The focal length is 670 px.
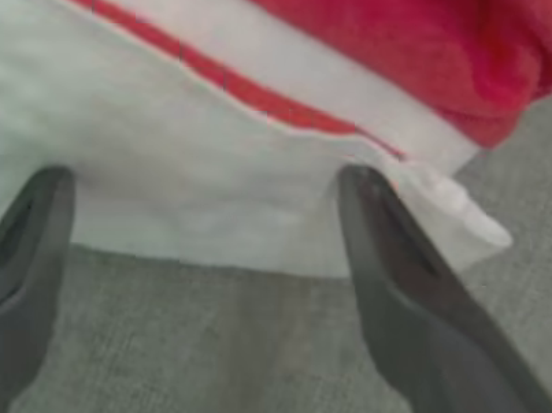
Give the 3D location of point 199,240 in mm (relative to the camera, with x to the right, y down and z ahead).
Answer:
(-14, 6, 123)

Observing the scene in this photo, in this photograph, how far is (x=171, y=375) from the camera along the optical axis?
131 mm

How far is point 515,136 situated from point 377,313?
0.255 feet

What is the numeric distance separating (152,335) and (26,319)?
0.053 m

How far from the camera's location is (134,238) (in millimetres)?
120

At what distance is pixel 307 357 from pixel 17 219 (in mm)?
71

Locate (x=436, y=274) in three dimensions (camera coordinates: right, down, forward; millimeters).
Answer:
(20, 8, 88)

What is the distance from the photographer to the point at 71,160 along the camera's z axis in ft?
0.332

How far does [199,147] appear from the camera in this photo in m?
0.103

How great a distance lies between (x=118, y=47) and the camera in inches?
3.51

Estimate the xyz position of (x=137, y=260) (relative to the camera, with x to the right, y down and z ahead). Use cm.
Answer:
(-2.7, 1.0, 12.6)

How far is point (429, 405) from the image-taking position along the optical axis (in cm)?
8.1

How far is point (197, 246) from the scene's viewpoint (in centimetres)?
12.4

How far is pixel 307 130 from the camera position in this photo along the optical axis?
0.106 m

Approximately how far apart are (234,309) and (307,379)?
0.021 meters

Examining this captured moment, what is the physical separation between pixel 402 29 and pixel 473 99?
19mm

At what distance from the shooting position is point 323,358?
0.141 m

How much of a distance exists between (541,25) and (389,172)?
0.033 meters
